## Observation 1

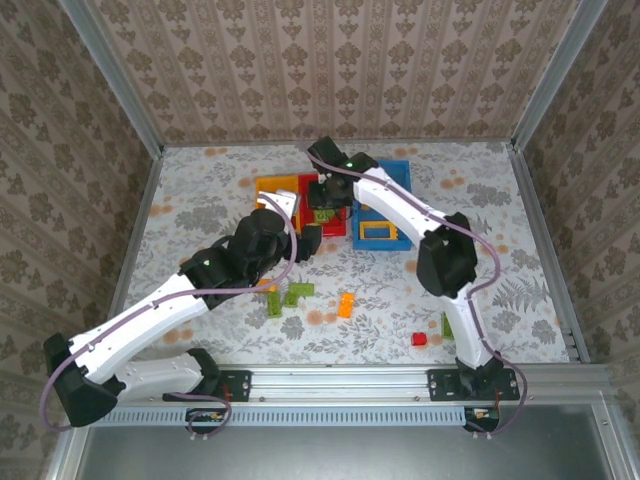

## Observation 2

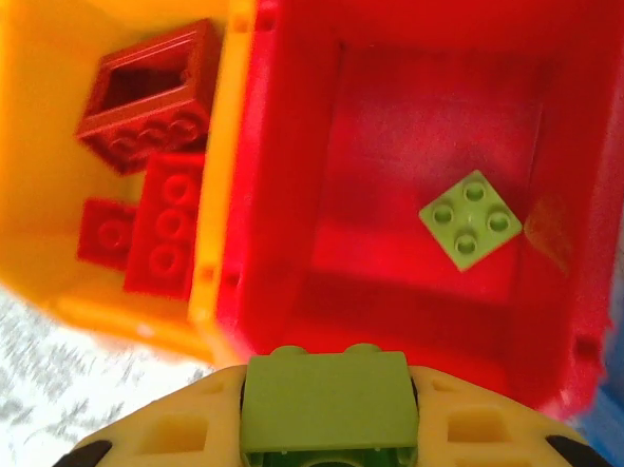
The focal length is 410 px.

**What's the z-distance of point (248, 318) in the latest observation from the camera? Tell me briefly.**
Looks like 15.2 cm.

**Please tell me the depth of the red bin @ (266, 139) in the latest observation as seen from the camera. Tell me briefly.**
The camera is 14.3 cm from the red bin @ (266, 139) in the latest observation.

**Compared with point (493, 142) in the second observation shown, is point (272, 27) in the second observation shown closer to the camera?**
Yes.

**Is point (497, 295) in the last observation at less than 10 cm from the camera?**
No.

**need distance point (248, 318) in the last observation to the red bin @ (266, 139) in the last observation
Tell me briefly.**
~6.5 cm

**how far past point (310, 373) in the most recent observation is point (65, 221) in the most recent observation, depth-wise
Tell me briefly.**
Something like 13.9 cm.

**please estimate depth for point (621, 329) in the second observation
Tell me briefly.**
That's 17.5 cm.

